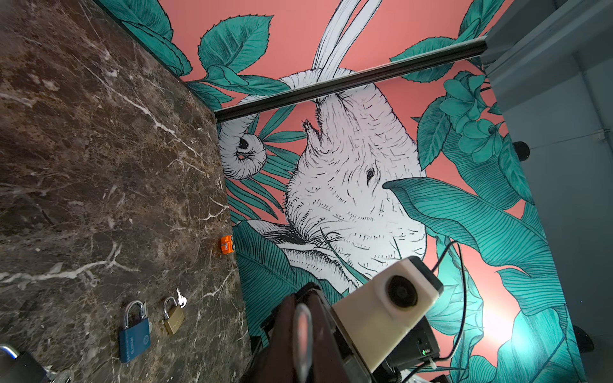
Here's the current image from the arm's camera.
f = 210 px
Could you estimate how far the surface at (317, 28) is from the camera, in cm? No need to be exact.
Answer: 55 cm
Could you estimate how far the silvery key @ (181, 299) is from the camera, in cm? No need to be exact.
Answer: 38 cm
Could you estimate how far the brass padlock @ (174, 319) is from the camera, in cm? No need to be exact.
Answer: 35 cm
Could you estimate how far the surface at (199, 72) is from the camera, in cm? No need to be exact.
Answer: 59 cm
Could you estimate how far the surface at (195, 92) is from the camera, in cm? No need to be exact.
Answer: 66 cm
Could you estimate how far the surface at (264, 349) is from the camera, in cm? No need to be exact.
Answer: 7 cm
